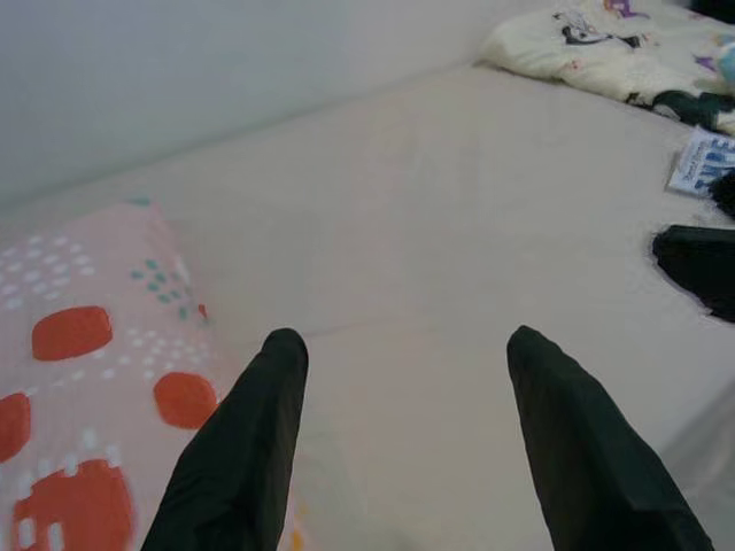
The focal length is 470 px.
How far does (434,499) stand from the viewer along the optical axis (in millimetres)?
394

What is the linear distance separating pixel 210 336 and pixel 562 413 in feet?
1.40

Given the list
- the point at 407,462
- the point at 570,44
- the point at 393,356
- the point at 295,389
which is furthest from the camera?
the point at 570,44

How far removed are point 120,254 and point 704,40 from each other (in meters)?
1.27

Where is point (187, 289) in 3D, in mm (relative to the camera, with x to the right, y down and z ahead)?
(-198, 18, 508)

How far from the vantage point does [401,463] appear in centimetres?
41.9

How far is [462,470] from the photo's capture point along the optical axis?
16.20 inches

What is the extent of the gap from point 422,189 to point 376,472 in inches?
17.57

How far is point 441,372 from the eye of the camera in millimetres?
486

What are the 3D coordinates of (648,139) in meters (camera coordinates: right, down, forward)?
(0.486, -0.234, 0.808)

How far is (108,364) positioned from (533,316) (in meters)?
0.42

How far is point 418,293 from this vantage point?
56.9cm

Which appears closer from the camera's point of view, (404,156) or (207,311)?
(207,311)

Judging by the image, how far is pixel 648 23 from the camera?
1.16 metres

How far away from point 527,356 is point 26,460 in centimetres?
33.0

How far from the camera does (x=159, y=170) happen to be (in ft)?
2.65

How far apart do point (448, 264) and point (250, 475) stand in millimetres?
551

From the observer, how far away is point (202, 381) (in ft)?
1.26

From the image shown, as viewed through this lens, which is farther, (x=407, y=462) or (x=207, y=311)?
(x=207, y=311)

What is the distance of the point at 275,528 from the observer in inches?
2.84

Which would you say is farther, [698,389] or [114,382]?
[698,389]

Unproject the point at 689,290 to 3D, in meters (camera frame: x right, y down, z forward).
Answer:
(0.144, 0.008, 0.208)

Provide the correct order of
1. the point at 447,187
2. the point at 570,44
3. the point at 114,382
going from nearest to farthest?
1. the point at 114,382
2. the point at 447,187
3. the point at 570,44
